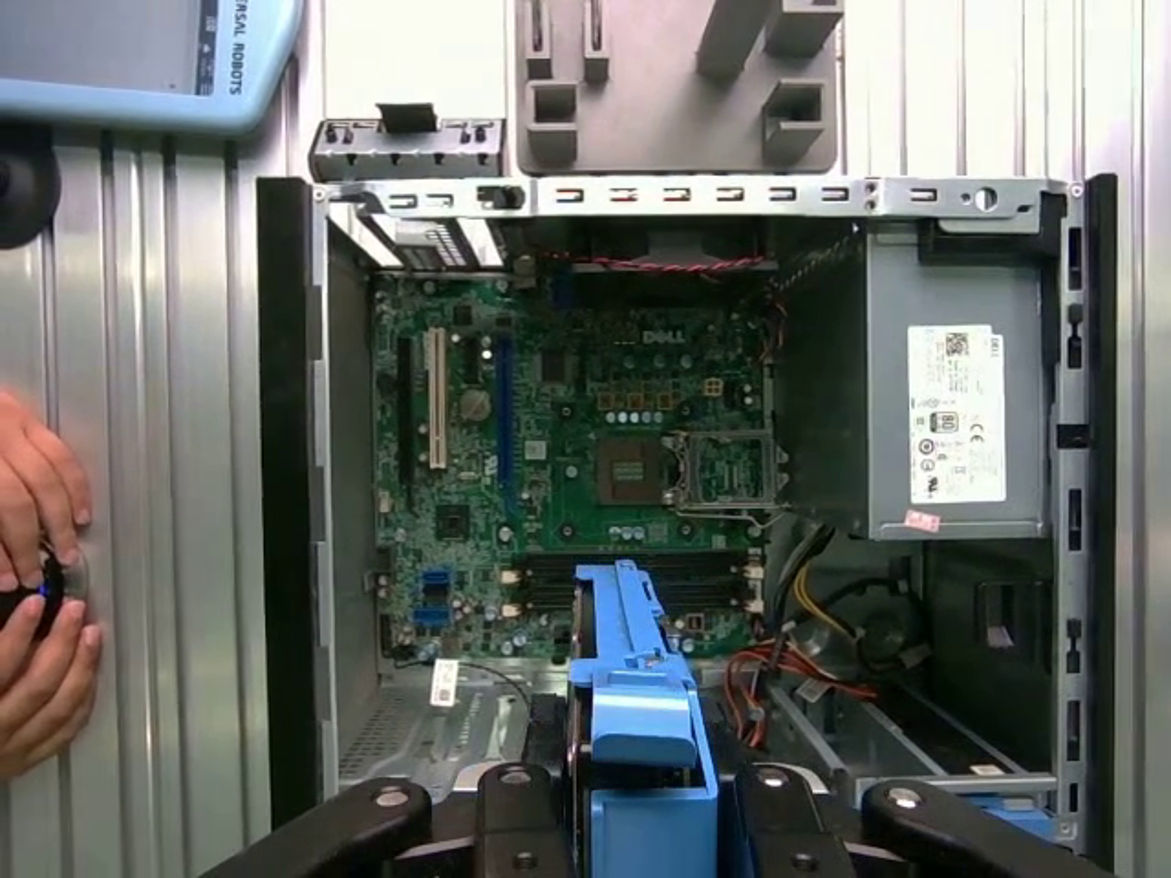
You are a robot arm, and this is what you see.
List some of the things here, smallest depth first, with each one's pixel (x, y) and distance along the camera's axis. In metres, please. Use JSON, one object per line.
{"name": "black plastic bracket", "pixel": [544, 747], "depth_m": 0.127}
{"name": "black plastic bracket", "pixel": [937, 246], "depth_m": 0.305}
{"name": "gray power supply", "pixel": [912, 396], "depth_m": 0.316}
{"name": "light blue teach pendant", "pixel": [182, 66], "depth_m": 0.432}
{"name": "green motherboard", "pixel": [531, 434], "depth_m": 0.453}

